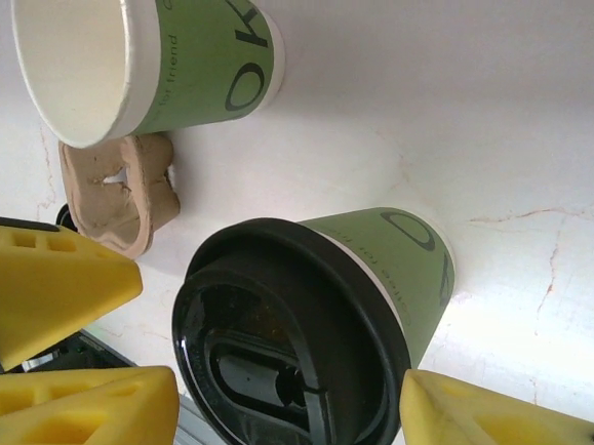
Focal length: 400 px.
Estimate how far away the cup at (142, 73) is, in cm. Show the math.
Physical span: about 12.7 cm
Edge pixels: (24, 73), (282, 73)
Span in pixels = 282 - 24 = 258 px
Depth = focal length * physical span / span in pixels = 400 * 12.7 / 258 = 19.7 cm
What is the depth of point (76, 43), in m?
0.20
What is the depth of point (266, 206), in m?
0.26
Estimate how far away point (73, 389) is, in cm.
8.1
